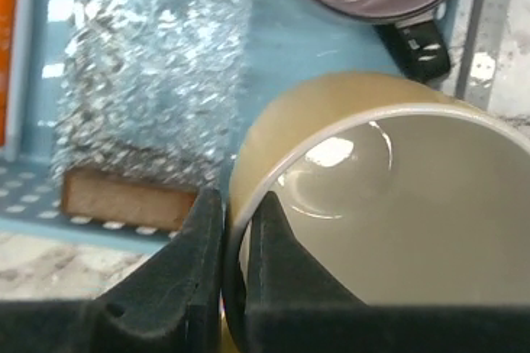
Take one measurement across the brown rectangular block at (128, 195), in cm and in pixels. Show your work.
Actual size ≈ 1.8 cm
Opposite edges: (125, 223), (131, 181)
Apparent size = √((131 − 125)² + (223 − 181)²) = 42 px
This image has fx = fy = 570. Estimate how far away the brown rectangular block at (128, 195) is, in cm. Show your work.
Depth = focal length × actual size ÷ apparent size = 570 × 1.8 ÷ 42 = 24.4 cm
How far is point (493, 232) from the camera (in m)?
0.163
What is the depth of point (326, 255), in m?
0.200
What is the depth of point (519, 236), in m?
0.154
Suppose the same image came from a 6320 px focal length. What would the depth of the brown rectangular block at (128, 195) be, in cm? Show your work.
Depth = focal length × actual size ÷ apparent size = 6320 × 1.8 ÷ 42 = 270.9 cm
